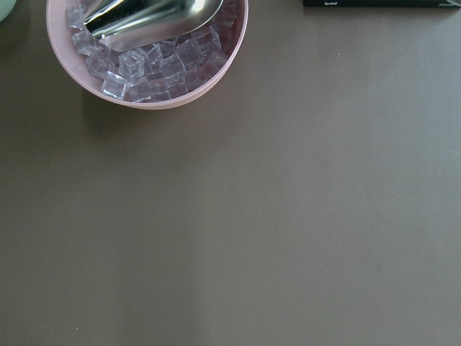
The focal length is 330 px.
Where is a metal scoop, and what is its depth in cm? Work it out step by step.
Pixel: (124, 24)
Endpoints: (86, 25), (201, 25)
Span in the image = 201 - 86 = 115 px
Physical span ≈ 11.8 cm
Distance from the camera = focal length * physical span / span in the image = 330 * 11.8 / 115 = 33.9 cm
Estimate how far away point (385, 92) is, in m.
0.41
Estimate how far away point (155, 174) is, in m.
0.40
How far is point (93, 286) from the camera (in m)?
0.39
